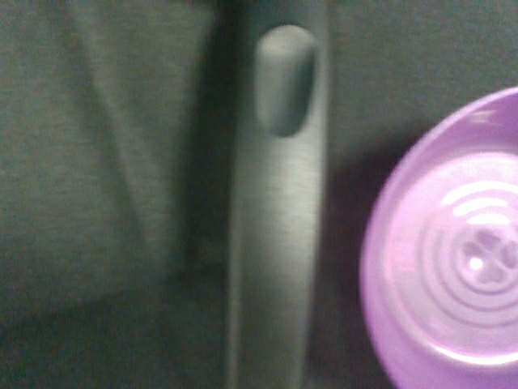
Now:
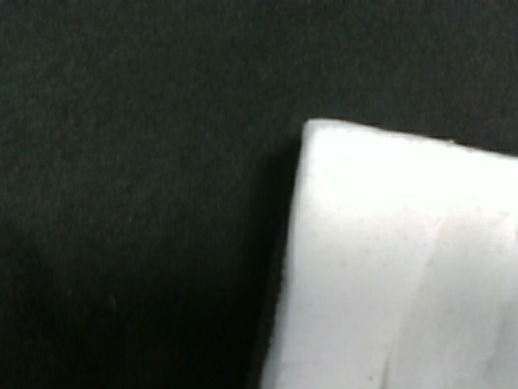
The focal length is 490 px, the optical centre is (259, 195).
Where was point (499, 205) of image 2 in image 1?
out of view
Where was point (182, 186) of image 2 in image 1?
out of view
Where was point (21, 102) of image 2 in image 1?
out of view
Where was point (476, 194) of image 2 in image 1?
out of view
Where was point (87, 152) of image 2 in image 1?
out of view
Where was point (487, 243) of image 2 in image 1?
out of view
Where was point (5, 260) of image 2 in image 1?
out of view
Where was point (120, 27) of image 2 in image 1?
out of view
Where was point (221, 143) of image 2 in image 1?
out of view
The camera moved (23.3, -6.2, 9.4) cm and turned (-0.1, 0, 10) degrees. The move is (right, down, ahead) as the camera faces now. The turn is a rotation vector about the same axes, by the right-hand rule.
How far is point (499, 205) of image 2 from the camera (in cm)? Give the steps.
In image 1: out of view, so can't triangulate
Depth ≈ 8.2 cm
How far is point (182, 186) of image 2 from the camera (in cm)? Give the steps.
In image 1: out of view, so can't triangulate
Depth ≈ 10.4 cm
